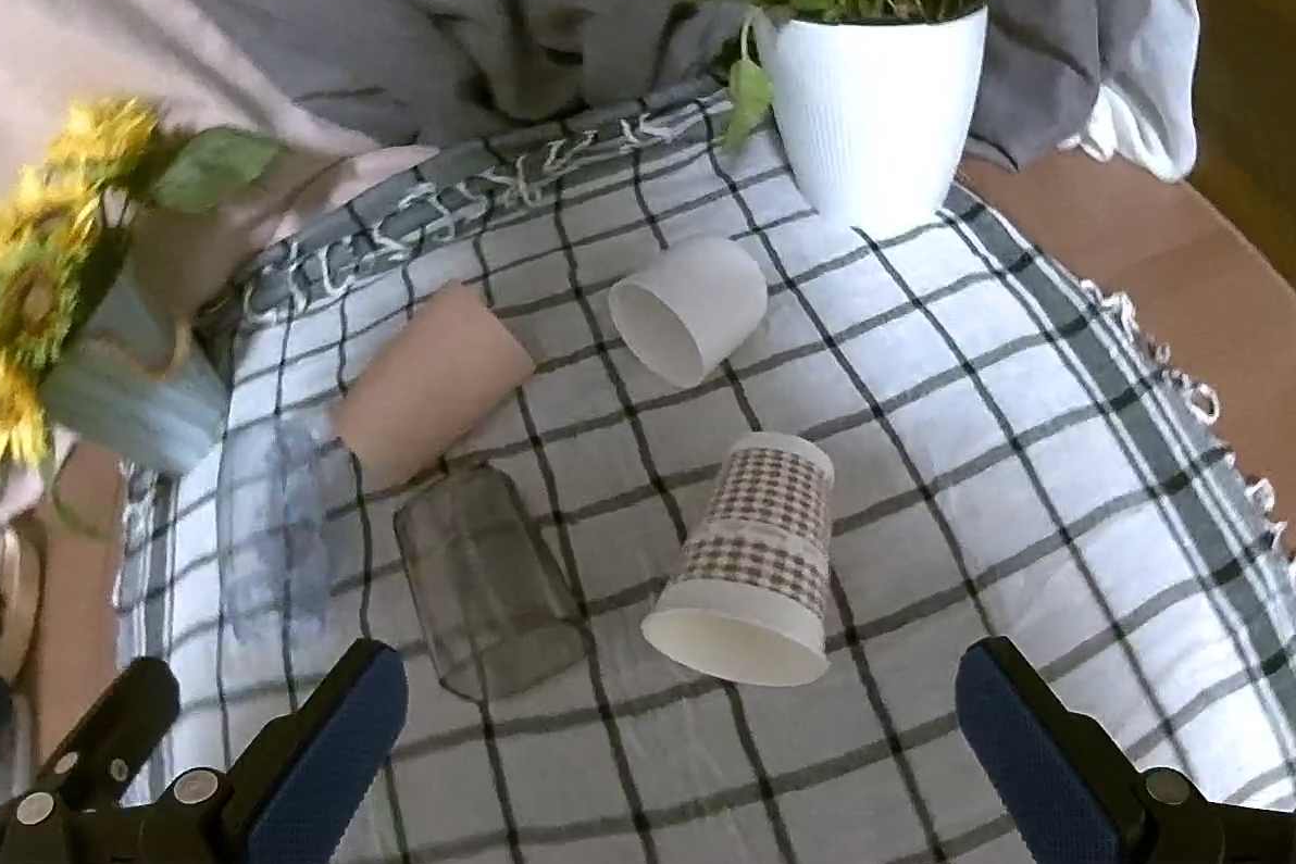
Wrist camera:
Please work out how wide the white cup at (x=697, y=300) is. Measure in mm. Probably around 85 mm.
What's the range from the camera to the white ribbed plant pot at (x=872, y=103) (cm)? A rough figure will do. I'd say 32 cm.
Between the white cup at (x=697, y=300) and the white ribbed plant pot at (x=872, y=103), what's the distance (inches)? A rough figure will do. They're about 6 in apart.
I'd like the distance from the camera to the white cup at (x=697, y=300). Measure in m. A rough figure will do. Somewhere near 0.33 m.
